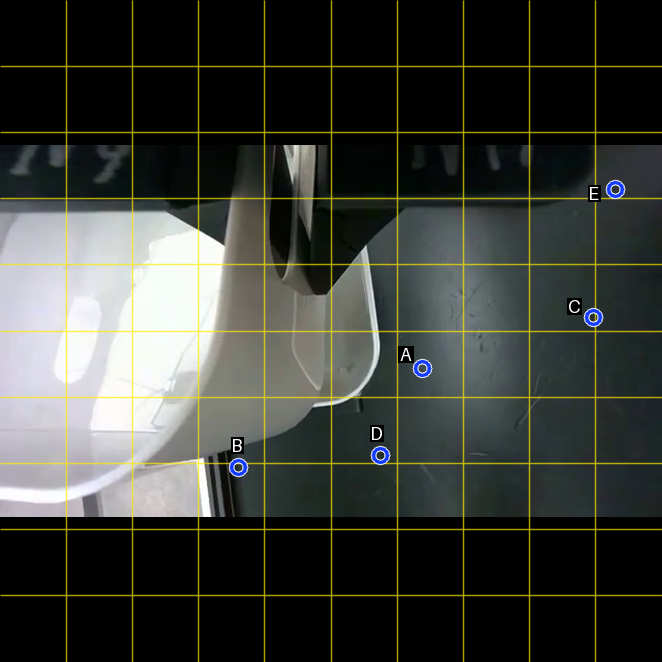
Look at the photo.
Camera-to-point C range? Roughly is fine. about 36 cm
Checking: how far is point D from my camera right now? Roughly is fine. about 40 cm
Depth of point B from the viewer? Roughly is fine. about 44 cm
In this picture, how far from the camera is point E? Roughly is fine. about 35 cm
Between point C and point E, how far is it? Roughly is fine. about 13 cm
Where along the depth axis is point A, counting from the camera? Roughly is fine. about 39 cm
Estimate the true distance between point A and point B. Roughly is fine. about 27 cm
